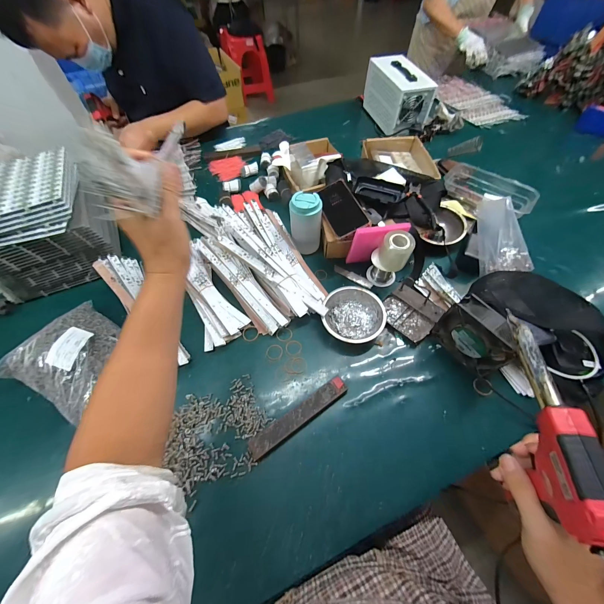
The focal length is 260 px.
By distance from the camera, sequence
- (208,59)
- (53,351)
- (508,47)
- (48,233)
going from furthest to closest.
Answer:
(508,47), (208,59), (48,233), (53,351)

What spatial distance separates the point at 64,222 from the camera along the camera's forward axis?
506mm

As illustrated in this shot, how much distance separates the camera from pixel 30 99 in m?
1.304

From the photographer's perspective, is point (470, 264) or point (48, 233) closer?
point (48, 233)

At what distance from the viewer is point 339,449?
1.431ft

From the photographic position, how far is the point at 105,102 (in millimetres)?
872

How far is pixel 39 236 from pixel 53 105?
147.5 centimetres

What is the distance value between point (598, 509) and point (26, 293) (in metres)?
0.918

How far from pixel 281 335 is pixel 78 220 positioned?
0.466m

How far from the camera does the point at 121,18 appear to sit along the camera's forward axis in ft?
2.266

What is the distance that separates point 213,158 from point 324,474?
0.951m

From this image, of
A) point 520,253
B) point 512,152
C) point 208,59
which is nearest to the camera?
point 520,253

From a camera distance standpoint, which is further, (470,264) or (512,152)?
(512,152)

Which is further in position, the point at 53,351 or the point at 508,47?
the point at 508,47

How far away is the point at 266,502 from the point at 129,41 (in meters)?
1.158

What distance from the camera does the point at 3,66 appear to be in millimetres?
1208

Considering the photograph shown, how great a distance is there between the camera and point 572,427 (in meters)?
0.212

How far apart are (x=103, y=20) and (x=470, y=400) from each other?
1244 millimetres

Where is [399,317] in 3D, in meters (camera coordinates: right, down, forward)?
(0.206, 0.032, 0.553)

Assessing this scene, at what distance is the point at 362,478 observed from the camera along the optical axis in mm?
421

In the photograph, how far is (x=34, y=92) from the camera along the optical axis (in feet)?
4.268

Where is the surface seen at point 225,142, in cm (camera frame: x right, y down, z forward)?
(-26.5, -54.9, 90.1)

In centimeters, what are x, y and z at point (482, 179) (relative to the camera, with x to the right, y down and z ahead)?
(53.4, -36.3, 77.3)
